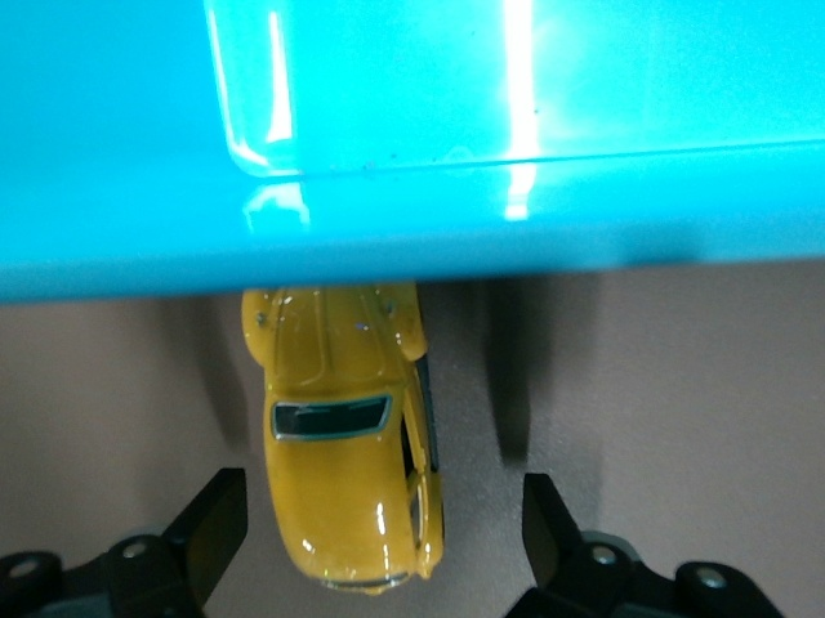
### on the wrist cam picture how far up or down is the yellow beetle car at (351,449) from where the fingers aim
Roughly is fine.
3 centimetres up

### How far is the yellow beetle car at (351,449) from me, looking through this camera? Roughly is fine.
12 centimetres

